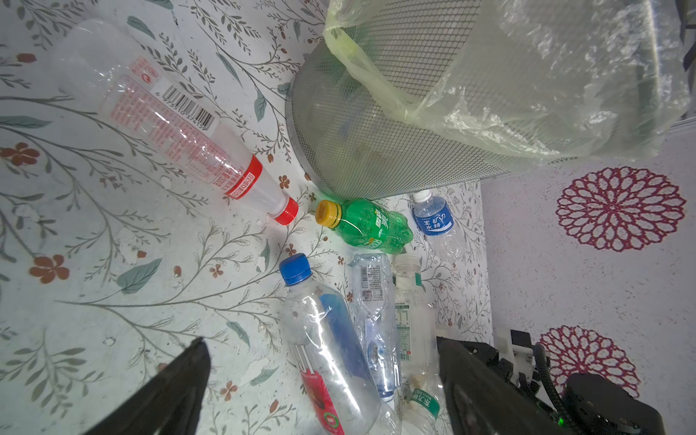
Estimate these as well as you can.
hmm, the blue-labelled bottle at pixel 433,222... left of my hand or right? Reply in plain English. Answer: right
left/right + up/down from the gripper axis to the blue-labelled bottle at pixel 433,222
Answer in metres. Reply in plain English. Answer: Shift 0.191 metres right and 0.128 metres down.
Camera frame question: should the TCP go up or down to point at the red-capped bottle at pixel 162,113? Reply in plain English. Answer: Up, toward the red-capped bottle at pixel 162,113.
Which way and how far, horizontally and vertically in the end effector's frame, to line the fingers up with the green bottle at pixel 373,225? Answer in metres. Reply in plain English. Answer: You'd move 0.054 metres right and 0.064 metres down.
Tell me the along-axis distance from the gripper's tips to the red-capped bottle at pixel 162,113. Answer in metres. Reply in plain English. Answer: Roughly 0.122 metres ahead of the tips.
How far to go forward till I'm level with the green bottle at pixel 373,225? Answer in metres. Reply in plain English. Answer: 0.212 metres along the approach axis.
